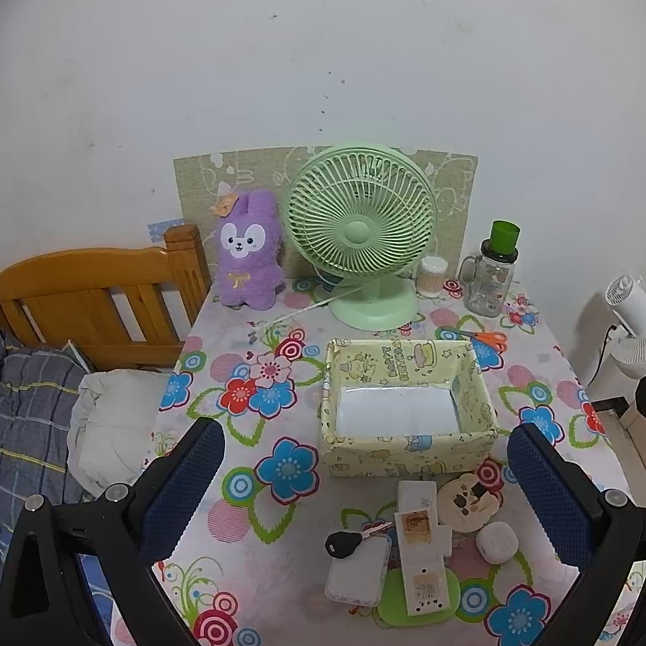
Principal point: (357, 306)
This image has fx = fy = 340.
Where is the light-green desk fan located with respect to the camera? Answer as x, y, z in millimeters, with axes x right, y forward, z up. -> (-8, 425, 147)
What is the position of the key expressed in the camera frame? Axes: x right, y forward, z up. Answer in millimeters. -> (-22, 303, -232)
